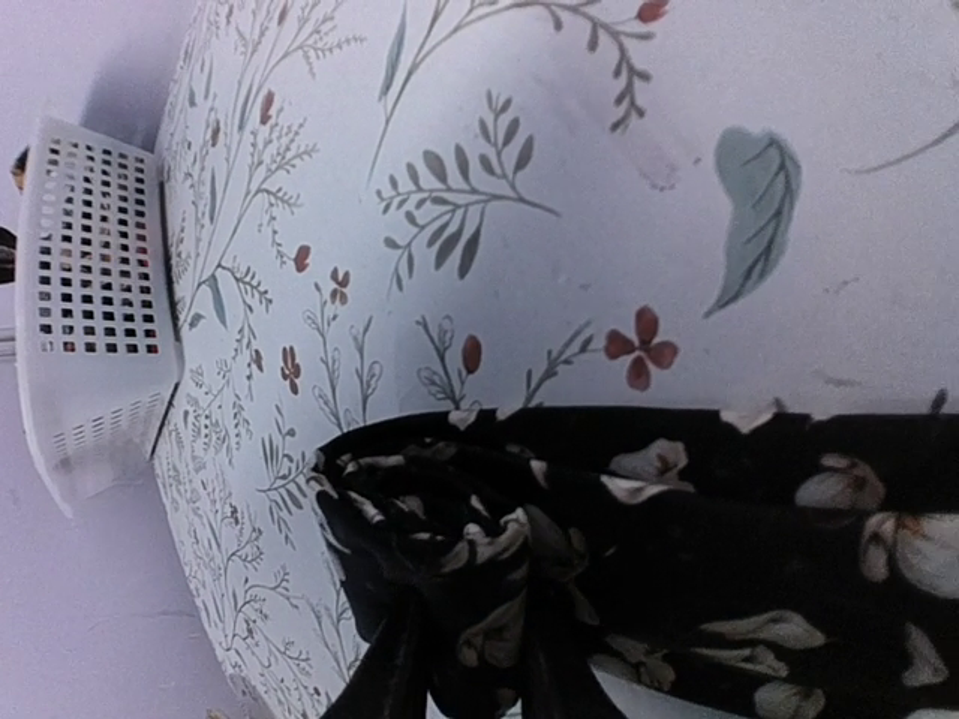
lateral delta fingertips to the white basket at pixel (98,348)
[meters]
Something like 0.219 m to the left.
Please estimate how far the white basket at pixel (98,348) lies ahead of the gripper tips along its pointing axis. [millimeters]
155 mm.
